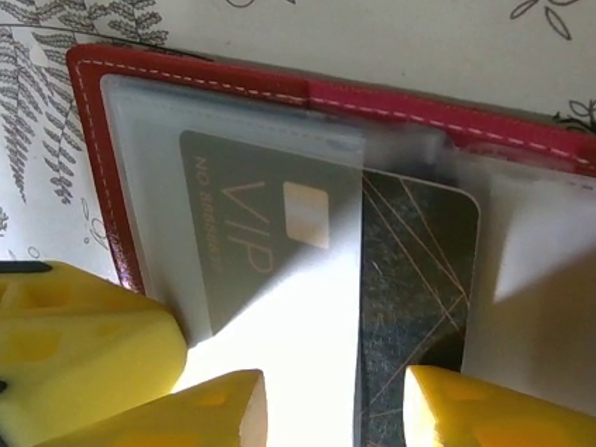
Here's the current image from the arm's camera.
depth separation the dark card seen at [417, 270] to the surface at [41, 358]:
2.9 cm
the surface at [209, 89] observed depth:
9.8 cm
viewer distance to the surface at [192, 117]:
9.7 cm
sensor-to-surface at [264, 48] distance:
9.5 cm
